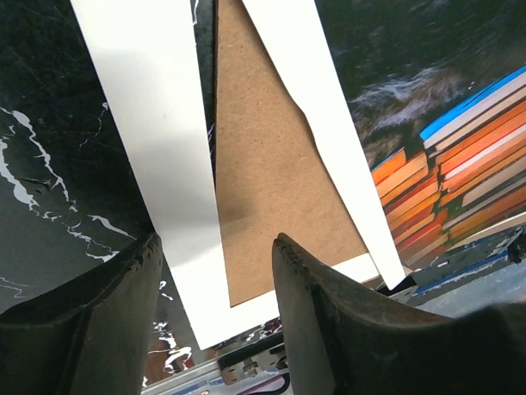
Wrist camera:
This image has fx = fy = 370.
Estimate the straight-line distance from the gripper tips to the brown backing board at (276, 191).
The gap is 0.031 m.
